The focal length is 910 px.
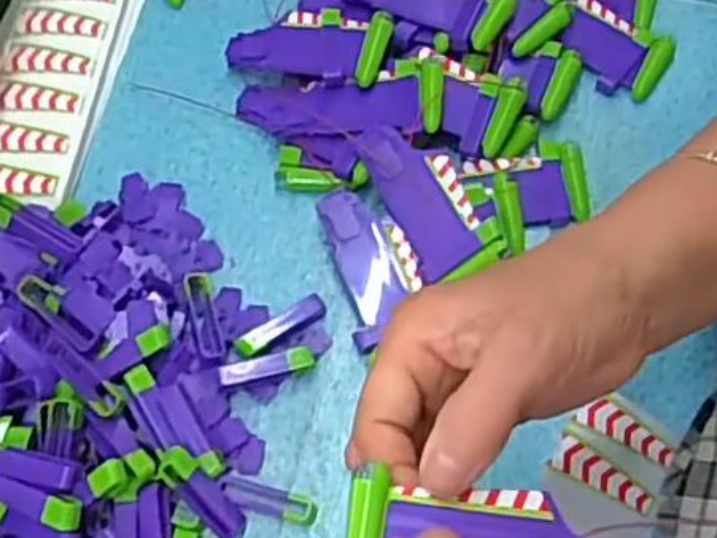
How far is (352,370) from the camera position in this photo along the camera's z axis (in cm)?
44.3

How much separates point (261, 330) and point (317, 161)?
0.309 feet

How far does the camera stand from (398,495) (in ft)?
0.952

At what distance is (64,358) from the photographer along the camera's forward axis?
421mm

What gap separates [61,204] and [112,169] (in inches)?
1.35

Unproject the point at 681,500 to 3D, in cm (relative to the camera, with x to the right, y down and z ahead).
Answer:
(12.7, 9.1, 35.6)

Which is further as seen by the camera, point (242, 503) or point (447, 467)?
point (242, 503)

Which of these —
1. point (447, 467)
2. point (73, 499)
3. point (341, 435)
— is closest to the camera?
point (447, 467)

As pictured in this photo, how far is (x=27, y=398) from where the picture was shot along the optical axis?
0.410m

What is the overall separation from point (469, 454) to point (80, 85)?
320 millimetres

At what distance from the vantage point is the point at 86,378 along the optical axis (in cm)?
41.9

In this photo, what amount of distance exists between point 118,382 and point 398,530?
181 millimetres

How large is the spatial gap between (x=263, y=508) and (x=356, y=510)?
13.7 centimetres

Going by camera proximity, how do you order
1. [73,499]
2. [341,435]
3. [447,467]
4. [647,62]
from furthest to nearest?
[647,62]
[341,435]
[73,499]
[447,467]

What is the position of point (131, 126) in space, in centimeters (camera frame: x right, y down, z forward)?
(-12.3, -7.7, 50.3)

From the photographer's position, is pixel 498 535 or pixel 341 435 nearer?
pixel 498 535

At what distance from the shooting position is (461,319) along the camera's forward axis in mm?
304

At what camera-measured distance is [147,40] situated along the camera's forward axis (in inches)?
20.56

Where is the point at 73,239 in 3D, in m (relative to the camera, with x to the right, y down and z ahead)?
(-0.135, -0.014, 0.448)

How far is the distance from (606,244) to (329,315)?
176 millimetres

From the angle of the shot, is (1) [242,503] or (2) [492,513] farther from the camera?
(1) [242,503]

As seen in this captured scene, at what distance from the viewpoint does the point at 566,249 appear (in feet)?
1.024

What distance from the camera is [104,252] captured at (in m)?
0.444
